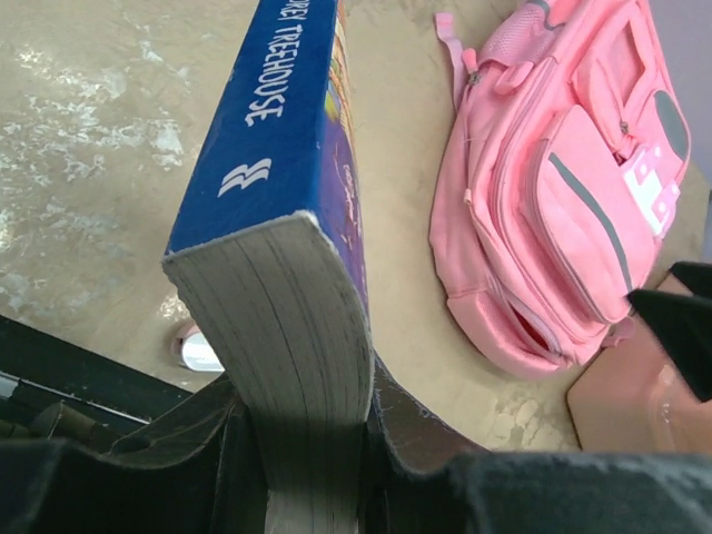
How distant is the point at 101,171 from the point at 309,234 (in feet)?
0.967

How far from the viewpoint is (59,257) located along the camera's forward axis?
0.292 m

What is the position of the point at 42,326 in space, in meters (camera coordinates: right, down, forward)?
(-0.191, 0.036, 0.285)

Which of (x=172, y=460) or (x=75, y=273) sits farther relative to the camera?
(x=75, y=273)

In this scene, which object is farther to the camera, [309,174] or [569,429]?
[569,429]

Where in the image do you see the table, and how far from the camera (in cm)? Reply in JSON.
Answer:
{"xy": [30, 122], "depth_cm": 28.6}

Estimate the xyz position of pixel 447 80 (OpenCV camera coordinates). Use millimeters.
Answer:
(97, -198, 513)

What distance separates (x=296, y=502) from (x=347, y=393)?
0.035 metres

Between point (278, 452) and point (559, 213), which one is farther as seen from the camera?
point (559, 213)

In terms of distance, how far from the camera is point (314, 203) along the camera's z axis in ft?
0.228

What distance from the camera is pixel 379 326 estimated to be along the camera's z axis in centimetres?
44.0

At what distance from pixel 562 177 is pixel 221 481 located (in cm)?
44.4

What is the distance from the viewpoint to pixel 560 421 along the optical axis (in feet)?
1.978

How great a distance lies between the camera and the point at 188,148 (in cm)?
34.4

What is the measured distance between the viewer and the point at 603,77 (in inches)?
19.45

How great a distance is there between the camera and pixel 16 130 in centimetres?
28.1

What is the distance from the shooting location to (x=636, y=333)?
653 millimetres

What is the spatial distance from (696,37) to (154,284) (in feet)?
2.679
